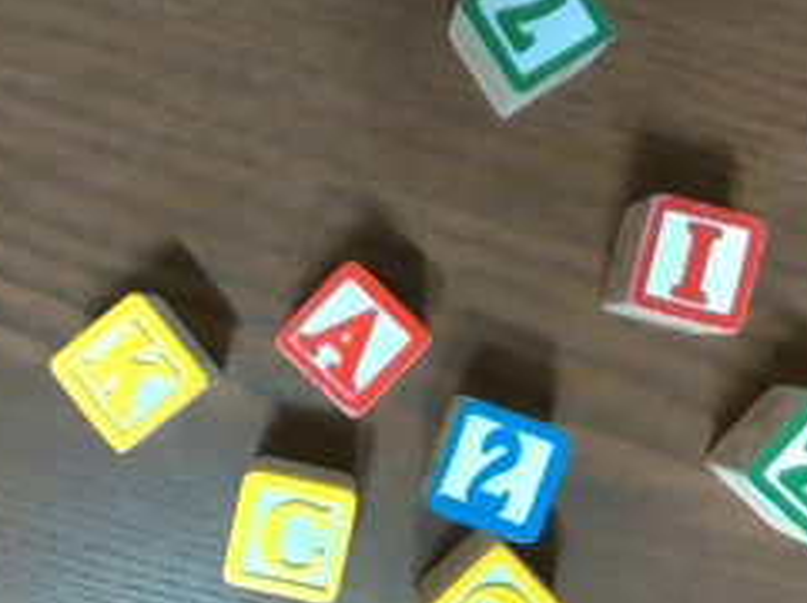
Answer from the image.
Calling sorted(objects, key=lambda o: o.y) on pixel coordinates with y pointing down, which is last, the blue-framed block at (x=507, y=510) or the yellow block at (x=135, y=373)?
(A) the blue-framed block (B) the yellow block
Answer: (A)
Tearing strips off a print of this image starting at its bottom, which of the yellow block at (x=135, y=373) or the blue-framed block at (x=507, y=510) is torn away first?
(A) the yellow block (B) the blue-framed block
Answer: (B)
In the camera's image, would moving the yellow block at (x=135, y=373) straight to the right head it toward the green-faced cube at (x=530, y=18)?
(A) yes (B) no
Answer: (A)
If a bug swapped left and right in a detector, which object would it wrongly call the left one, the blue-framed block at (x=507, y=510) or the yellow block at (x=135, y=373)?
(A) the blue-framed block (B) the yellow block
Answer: (A)
